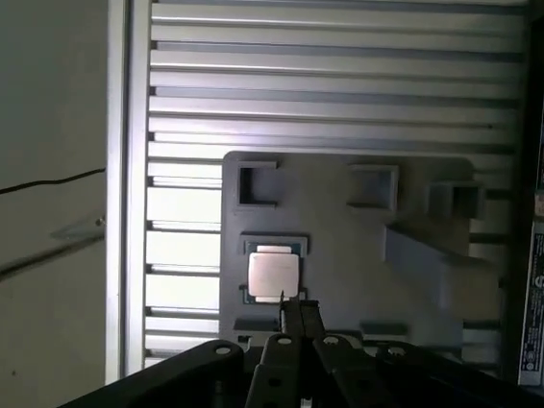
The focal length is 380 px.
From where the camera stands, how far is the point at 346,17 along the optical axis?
324 mm

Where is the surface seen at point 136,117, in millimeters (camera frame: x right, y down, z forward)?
(-119, -76, 332)

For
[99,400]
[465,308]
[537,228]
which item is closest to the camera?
[99,400]

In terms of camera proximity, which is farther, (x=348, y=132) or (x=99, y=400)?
(x=348, y=132)

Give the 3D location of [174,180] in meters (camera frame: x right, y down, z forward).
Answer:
(-0.087, -0.021, 0.338)

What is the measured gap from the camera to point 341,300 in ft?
1.105

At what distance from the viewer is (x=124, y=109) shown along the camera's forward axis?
0.333m

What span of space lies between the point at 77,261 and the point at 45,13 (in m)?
0.776

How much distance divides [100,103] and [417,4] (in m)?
1.084

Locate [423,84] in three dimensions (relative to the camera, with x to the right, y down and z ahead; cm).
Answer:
(13.1, -10.4, 32.8)

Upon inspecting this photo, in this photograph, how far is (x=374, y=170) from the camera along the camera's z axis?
293mm

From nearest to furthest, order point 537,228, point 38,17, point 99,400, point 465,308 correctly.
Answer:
1. point 99,400
2. point 465,308
3. point 537,228
4. point 38,17

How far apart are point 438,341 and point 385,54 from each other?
0.258 m

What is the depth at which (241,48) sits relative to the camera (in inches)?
12.89

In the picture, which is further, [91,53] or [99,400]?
[91,53]

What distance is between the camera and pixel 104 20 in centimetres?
115.3

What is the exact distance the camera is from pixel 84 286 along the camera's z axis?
1.209 m

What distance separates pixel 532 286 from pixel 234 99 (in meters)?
0.301

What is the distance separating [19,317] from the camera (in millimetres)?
1218

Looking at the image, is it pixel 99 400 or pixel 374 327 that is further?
pixel 374 327

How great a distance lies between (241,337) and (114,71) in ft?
0.834

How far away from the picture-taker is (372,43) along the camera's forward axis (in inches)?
12.81

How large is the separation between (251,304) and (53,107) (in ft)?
3.724
